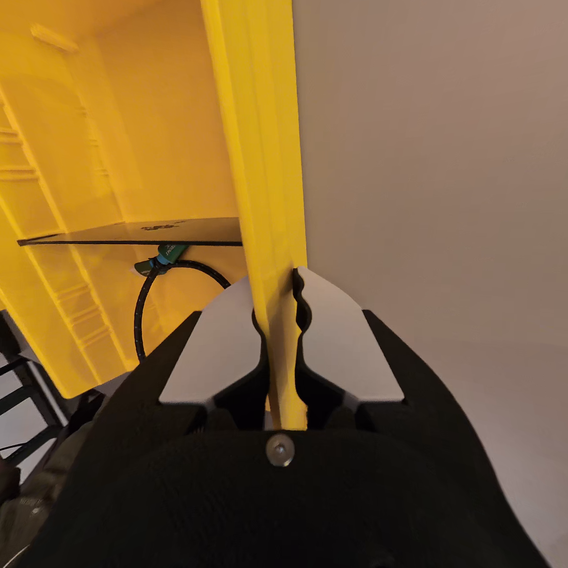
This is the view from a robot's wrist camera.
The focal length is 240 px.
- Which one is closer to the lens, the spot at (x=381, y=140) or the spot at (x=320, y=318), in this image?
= spot at (x=320, y=318)
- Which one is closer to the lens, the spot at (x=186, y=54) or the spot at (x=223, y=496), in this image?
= spot at (x=223, y=496)
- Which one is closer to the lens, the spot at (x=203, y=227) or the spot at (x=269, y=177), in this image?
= spot at (x=269, y=177)
